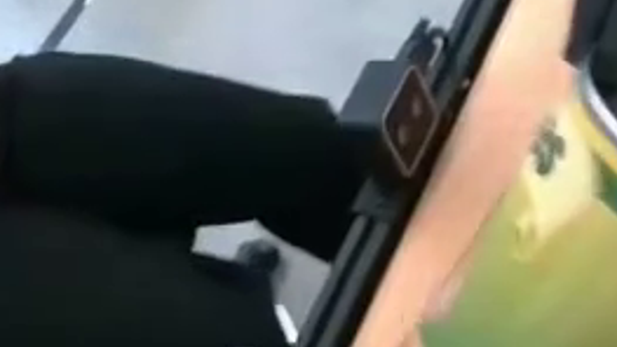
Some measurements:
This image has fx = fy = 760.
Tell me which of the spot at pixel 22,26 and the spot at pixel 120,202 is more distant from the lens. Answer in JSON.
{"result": "spot at pixel 22,26"}
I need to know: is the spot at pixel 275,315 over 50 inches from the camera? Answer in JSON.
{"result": false}
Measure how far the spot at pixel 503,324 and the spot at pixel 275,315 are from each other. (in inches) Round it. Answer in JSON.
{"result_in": 21}
